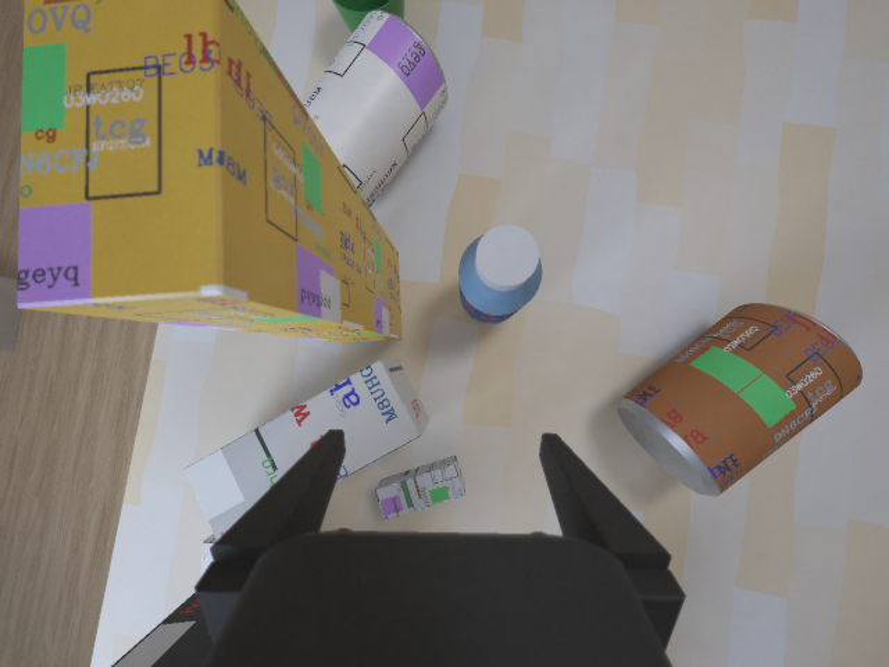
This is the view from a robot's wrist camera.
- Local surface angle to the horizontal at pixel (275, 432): 0°
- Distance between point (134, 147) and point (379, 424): 17.5 cm
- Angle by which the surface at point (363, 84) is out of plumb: 78°
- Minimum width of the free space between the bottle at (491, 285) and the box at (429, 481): 10.4 cm
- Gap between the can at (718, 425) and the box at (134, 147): 16.0 cm
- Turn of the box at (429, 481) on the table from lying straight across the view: 18°
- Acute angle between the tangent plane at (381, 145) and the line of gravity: 31°
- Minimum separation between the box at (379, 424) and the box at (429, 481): 2.2 cm
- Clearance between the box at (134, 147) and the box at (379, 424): 1.5 cm
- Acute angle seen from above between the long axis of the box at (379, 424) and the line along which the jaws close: 30°
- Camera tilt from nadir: 5°
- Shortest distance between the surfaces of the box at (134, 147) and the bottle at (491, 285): 4.8 cm
